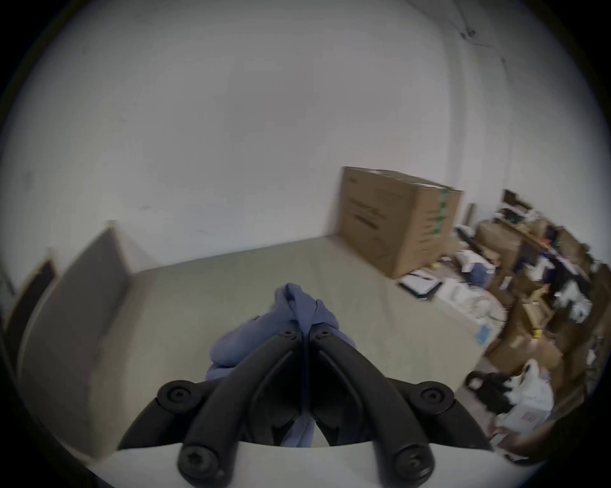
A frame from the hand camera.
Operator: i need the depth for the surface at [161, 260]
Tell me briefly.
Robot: The z-distance from the camera to the surface at [161, 260] is 36.3 in.
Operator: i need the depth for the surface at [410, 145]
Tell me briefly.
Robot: The z-distance from the camera to the surface at [410, 145] is 49.5 in.
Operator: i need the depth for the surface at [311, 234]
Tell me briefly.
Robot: The z-distance from the camera to the surface at [311, 234] is 50.9 in.
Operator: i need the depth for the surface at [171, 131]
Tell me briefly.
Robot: The z-distance from the camera to the surface at [171, 131] is 25.7 in.
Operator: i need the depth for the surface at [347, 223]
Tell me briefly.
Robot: The z-distance from the camera to the surface at [347, 223] is 47.3 in.
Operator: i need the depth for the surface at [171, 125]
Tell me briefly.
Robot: The z-distance from the camera to the surface at [171, 125] is 24.9 in.
